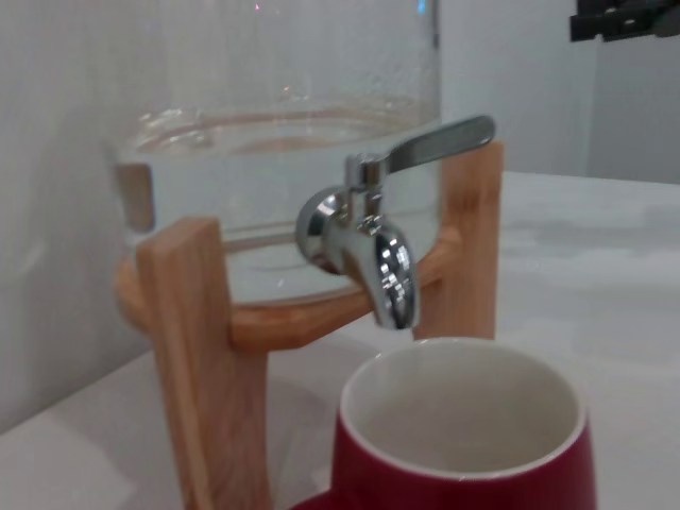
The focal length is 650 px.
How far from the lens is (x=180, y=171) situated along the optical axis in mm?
244

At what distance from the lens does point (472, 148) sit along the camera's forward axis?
0.721 feet

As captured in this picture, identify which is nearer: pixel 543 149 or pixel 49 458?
pixel 49 458

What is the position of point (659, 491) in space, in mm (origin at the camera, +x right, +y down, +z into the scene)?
(142, 102, 285)

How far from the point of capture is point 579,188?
0.70 metres

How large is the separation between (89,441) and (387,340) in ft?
0.61

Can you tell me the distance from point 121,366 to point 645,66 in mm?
1042

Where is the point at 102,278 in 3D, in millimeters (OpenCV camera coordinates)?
(-144, 13, 407)

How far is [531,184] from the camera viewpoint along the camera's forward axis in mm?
725

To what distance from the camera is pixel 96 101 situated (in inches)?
14.99

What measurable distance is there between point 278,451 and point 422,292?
4.25 inches

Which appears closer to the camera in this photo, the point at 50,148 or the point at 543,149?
the point at 50,148

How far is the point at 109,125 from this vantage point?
15.39 inches

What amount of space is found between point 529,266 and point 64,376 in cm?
35.0

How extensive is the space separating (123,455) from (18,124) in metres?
0.18

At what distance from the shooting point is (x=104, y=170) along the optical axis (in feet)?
1.29

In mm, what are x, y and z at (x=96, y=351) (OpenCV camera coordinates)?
(-150, 59, 413)

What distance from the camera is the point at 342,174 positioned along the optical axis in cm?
22.8

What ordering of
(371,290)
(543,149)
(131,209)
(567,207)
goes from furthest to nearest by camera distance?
(543,149), (567,207), (131,209), (371,290)

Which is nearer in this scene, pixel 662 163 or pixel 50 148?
pixel 50 148

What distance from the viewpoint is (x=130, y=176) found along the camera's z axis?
0.26m

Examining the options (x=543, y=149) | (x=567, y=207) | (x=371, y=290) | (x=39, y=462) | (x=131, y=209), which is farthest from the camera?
(x=543, y=149)

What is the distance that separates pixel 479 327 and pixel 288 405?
0.374 feet
